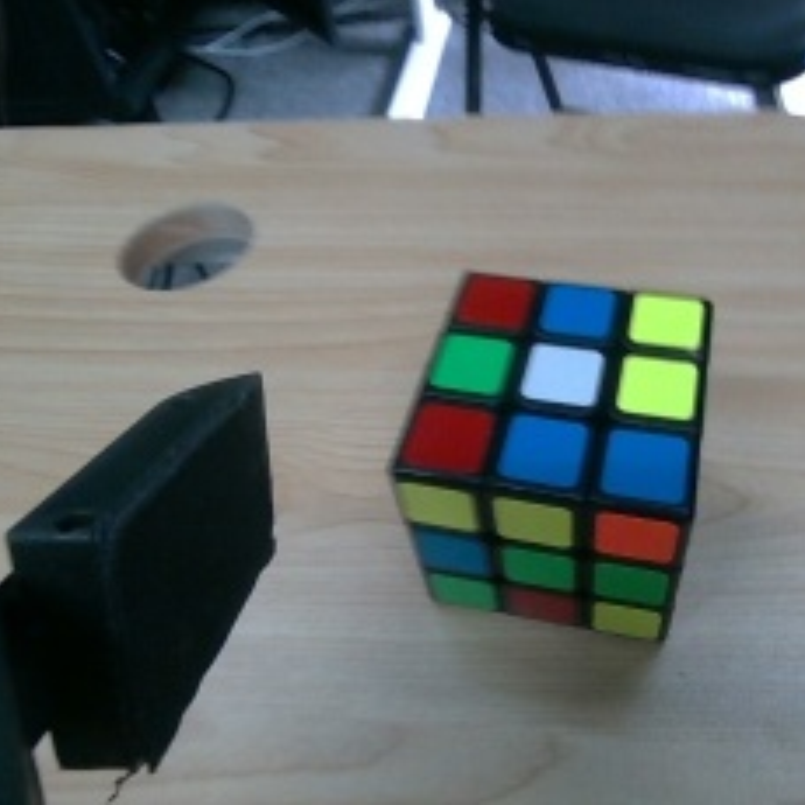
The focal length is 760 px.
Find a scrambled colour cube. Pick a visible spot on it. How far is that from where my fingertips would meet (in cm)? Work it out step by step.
Where the fingertips would meet: at (552, 428), depth: about 11.2 cm
Scrambled colour cube: at (547, 453), depth: about 14.0 cm
Forward = object depth - fingertip depth = 14.0 - 11.2 = 2.8 cm
Right of the fingertips: about 0.1 cm
Down from the fingertips: about 0.6 cm
Straight-line distance = sqrt(forward^2 + right^2 + down^2) = sqrt(2.8^2 + 0.1^2 + 0.6^2) = 2.9 cm
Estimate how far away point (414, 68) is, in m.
1.577
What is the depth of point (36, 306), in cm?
26.6
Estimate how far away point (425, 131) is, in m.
0.319
